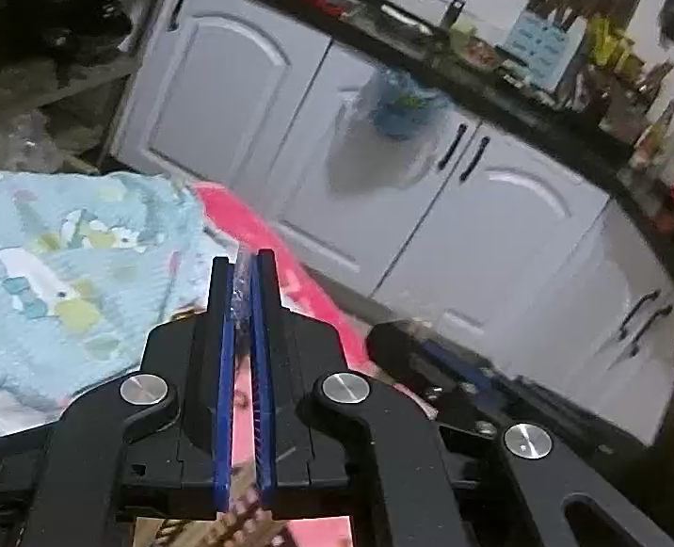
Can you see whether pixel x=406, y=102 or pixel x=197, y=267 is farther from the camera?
Pixel x=406, y=102.
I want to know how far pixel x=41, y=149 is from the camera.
1.05 meters.
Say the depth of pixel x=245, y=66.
1.33 meters.
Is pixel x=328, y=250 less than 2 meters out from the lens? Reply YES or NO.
YES.
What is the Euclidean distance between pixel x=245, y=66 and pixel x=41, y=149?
0.54 meters.
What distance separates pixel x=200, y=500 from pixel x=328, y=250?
1.50 meters.
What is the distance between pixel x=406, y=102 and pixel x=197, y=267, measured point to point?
0.81 meters.
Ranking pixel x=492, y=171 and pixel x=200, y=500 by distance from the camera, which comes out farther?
Pixel x=492, y=171.
